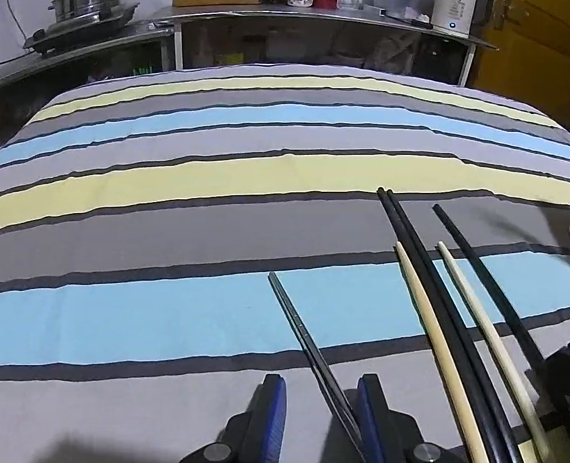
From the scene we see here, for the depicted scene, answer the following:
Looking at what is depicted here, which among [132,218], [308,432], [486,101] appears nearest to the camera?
[308,432]

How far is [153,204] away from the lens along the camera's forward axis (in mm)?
202

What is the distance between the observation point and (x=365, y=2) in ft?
4.165

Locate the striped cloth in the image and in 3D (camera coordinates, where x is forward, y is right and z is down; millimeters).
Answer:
(97, 306), at (146, -88, 31)

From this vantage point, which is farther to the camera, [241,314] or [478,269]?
[478,269]

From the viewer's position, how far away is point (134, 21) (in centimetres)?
97.3

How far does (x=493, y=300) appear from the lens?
155 millimetres

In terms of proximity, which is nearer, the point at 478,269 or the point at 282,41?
the point at 478,269

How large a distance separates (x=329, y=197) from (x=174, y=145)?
129 mm

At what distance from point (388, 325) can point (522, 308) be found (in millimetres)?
79

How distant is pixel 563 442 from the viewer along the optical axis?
0.096 metres

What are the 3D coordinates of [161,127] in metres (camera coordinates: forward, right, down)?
(0.285, -0.107, -0.092)

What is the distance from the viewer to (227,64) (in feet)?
4.167

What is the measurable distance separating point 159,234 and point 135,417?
9.9 cm

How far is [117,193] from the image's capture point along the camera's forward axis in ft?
0.695

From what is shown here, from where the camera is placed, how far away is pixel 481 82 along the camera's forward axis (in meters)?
1.248

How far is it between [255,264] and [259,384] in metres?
0.061

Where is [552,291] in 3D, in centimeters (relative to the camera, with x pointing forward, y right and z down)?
(16.1, 15.5, 2.8)
